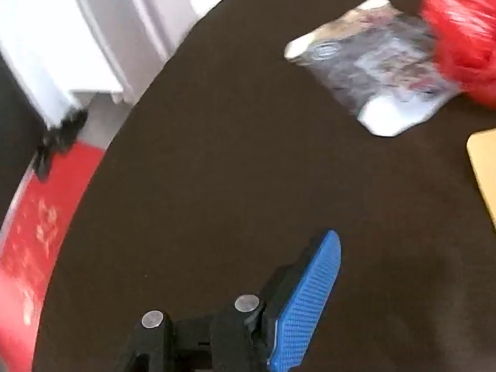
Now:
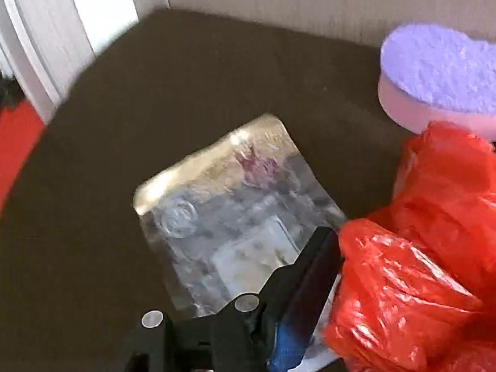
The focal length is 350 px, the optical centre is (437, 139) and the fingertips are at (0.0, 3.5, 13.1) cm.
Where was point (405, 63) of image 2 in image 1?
out of view
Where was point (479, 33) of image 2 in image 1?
out of view
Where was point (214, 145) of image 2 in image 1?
[338, 18]
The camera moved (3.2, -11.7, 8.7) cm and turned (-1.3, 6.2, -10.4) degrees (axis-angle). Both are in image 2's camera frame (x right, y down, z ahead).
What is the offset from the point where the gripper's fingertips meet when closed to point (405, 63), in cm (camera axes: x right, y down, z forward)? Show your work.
Match in image 1: out of view, so can't triangulate
Depth: about 18.8 cm
Right of the camera = (x - centre x) * depth / focal length = (405 - 437) * 18.8 / 350 = -1.7 cm
Down from the camera = (y - centre y) * depth / focal length = (63 - 139) * 18.8 / 350 = -4.1 cm
From the fingertips = (right, down, depth) - fingertips = (-1.7, -4.1, 18.8) - (0.0, 3.5, 13.1) = (-1.7, -7.6, 5.7) cm
Would closing now pinch that exact spot? no
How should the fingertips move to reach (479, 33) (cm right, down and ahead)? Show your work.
Match in image 1: out of view, so can't triangulate
Depth: about 21.5 cm
Right of the camera: about 2.7 cm
Down from the camera: about -6.8 cm
From the fingertips = (right, down, depth) - fingertips = (2.7, -6.8, 21.5) - (0.0, 3.5, 13.1) = (2.7, -10.3, 8.4) cm
Would closing now pinch that exact spot? no
